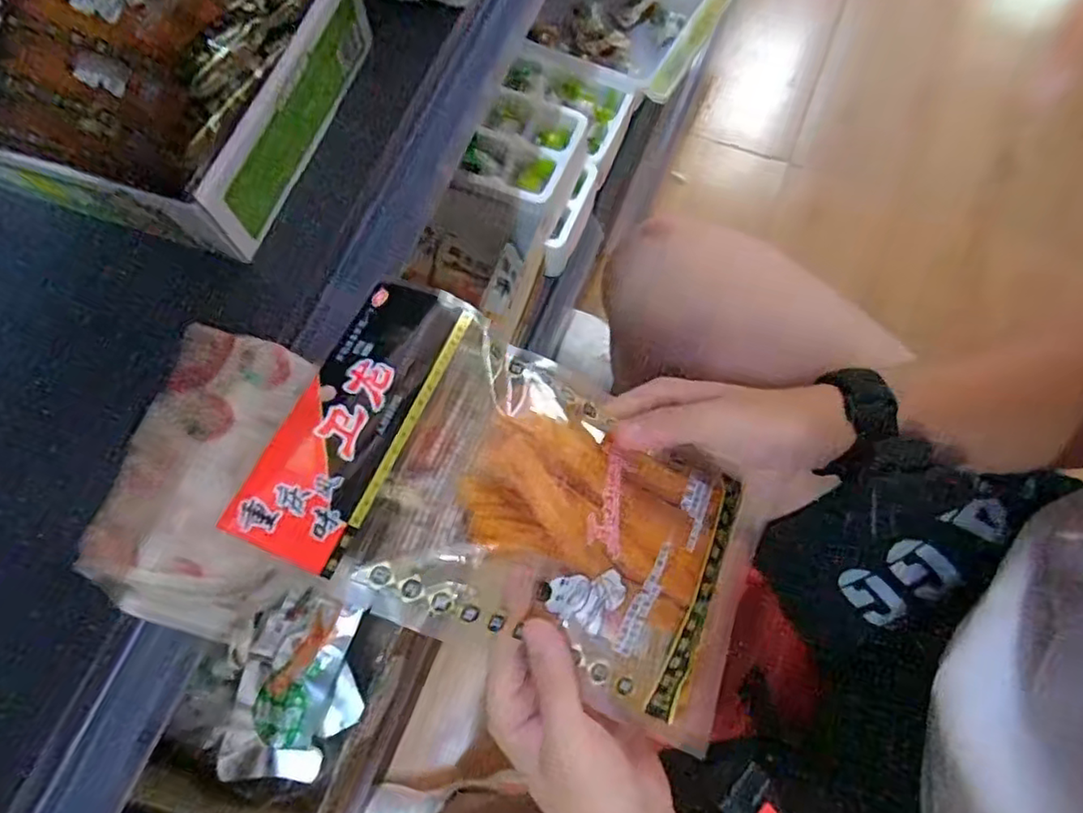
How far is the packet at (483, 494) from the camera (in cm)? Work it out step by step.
Edges: (270, 445), (714, 718)
Actual size ≈ 24.4 cm
Size in the image = sqrt((714 - 270)^2 + (718 - 445)^2) = 521 px
Focal length ≈ 640 px
Depth = focal length * actual size / size in the image = 640 * 24.4 / 521 = 30.0 cm
